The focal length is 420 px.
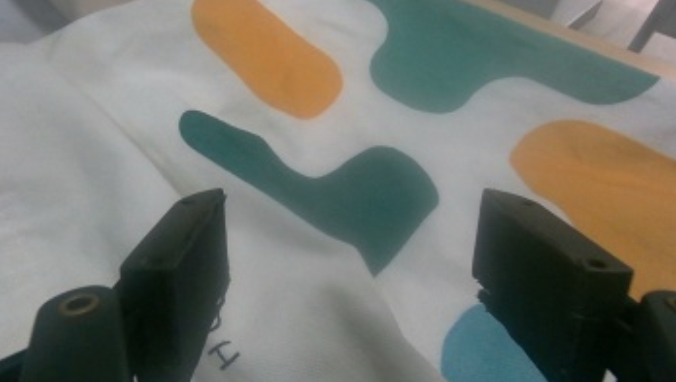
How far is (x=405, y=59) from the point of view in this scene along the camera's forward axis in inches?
10.14

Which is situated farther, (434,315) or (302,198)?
(302,198)

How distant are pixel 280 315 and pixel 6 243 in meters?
0.113

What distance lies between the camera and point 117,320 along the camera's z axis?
0.060 meters

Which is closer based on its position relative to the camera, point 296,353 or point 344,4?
point 296,353

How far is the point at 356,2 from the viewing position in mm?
278

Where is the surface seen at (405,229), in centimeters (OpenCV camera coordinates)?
(3.0, 1.8, 19.5)

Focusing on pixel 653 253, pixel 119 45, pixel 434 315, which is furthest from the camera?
pixel 119 45

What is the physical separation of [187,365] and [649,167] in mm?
233

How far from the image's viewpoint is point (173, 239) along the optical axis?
0.246ft

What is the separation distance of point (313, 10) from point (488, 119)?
0.130 metres

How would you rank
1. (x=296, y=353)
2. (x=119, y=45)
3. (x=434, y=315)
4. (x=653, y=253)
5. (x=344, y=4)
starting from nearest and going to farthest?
(x=296, y=353) → (x=434, y=315) → (x=653, y=253) → (x=119, y=45) → (x=344, y=4)

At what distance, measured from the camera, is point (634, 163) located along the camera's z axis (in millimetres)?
217

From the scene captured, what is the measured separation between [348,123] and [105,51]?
0.138 meters

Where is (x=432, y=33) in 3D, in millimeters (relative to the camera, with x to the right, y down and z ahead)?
(58, -97, 264)

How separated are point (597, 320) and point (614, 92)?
0.202 metres

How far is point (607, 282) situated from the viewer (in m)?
0.071

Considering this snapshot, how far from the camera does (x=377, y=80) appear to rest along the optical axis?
24.9 centimetres

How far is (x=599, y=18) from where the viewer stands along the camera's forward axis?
6.861 ft

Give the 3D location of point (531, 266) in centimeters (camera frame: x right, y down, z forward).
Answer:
(3.7, 1.5, 8.3)

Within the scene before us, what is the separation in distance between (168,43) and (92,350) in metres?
0.215

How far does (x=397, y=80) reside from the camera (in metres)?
0.250

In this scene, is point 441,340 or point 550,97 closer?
point 441,340
